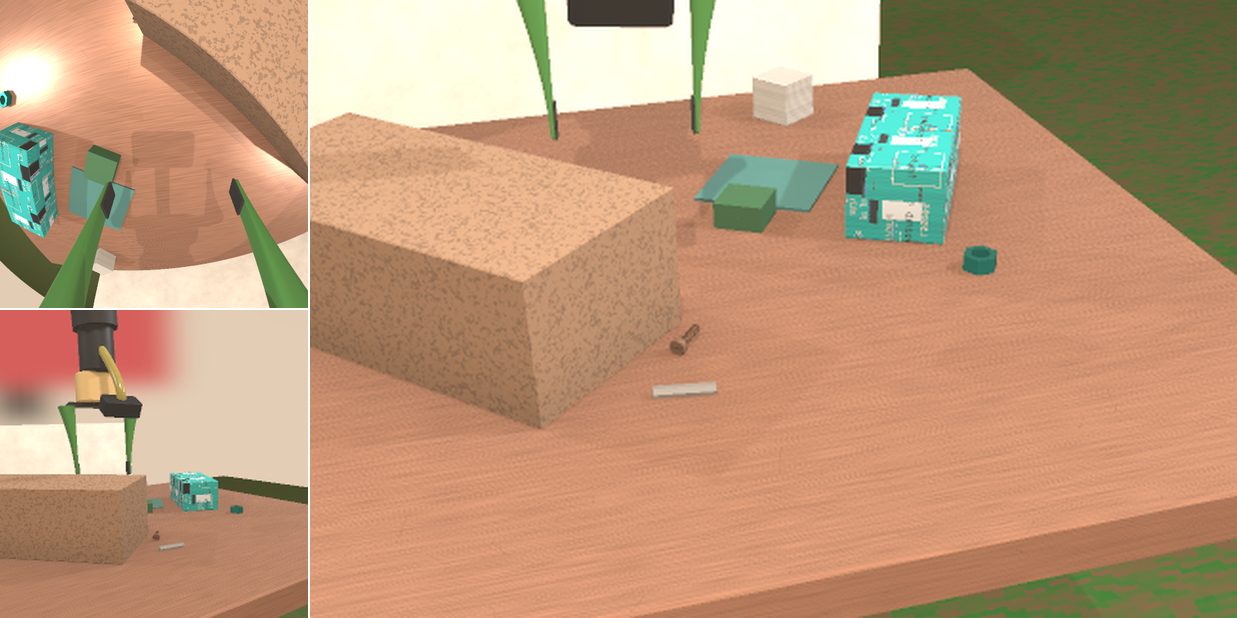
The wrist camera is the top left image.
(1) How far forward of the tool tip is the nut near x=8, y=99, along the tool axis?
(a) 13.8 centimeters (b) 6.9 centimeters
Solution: b
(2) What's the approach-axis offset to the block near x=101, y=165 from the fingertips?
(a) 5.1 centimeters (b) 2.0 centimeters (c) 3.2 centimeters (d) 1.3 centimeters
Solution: a
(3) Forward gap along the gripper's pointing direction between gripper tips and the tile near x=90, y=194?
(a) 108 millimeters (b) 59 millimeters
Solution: b
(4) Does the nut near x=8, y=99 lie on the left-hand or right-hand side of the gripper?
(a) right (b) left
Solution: b
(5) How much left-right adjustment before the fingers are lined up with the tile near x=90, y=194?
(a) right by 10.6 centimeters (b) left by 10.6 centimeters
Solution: b
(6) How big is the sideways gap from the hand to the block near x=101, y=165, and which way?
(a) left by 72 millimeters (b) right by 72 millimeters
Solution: a
